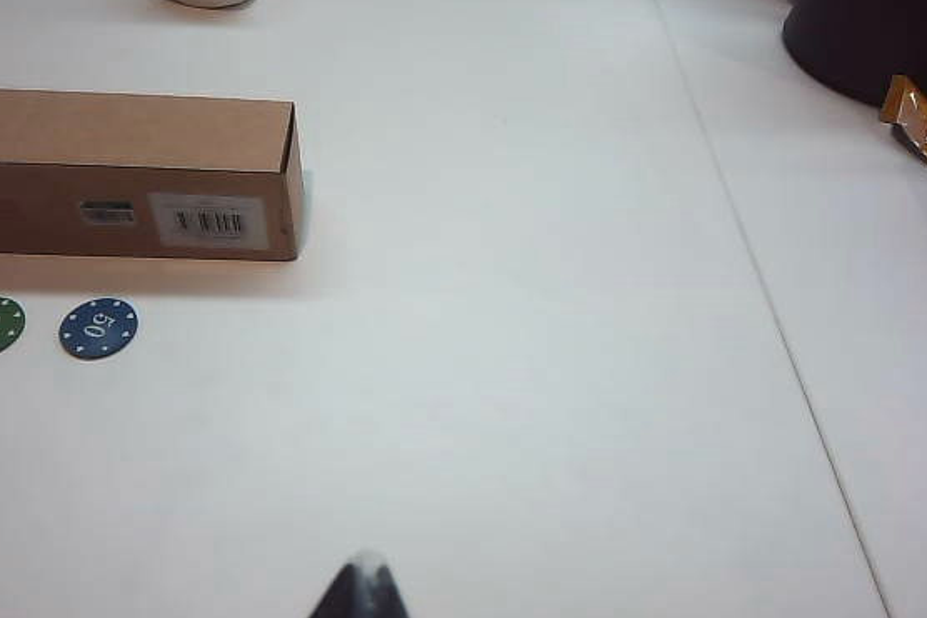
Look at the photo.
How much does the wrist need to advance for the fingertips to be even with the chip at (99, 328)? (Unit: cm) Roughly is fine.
26
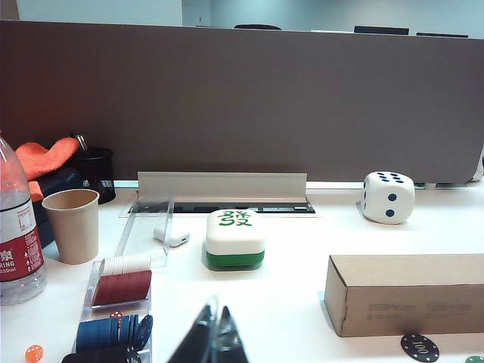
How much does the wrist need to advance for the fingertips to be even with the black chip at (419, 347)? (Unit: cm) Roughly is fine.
18
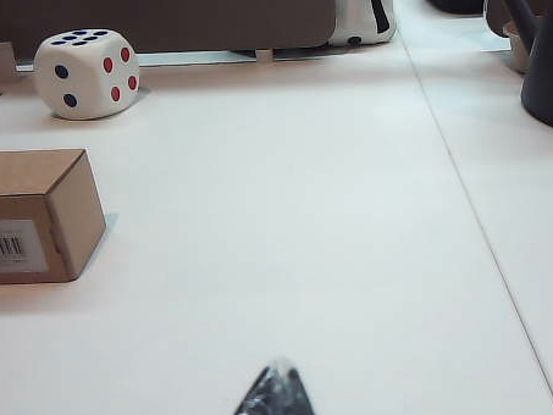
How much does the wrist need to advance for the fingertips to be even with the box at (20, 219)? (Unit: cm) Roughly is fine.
21
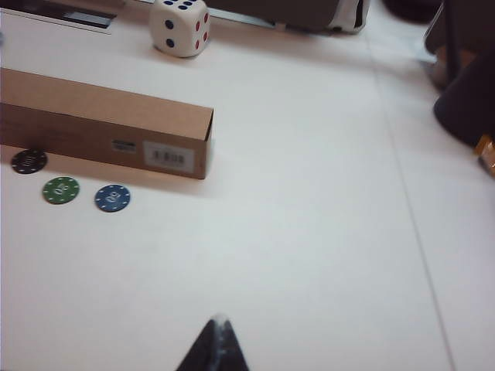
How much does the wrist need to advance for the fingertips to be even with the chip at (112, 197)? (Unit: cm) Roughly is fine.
27
